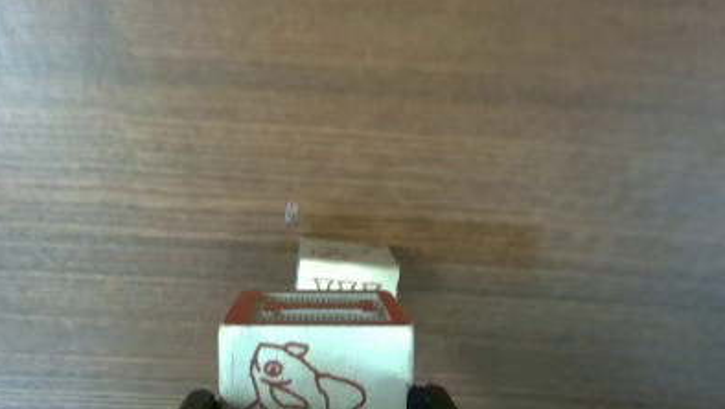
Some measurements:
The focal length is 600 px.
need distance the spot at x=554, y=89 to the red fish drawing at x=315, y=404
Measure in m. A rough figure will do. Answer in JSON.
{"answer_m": 0.15}

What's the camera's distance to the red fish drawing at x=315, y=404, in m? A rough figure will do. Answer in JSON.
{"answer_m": 0.09}

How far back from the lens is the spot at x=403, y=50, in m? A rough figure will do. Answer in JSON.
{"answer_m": 0.20}

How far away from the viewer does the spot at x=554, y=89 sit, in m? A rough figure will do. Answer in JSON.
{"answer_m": 0.21}

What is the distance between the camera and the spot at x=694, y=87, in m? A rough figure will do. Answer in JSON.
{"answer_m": 0.21}

